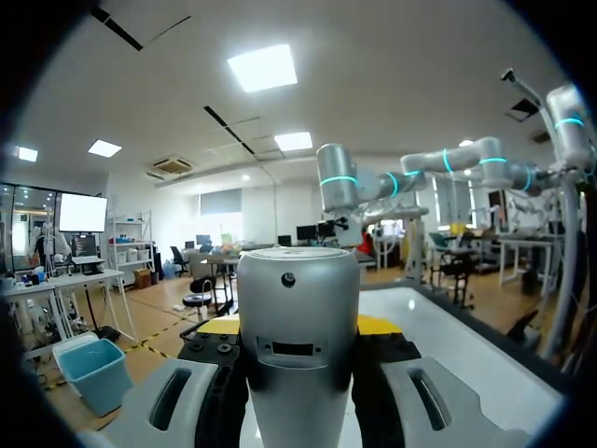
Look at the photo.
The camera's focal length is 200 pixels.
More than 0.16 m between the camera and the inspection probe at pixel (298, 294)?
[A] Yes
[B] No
B
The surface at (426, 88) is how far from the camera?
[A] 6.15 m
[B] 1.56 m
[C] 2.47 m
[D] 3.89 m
B
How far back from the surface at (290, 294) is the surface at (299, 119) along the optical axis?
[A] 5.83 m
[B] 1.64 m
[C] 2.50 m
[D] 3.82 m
C
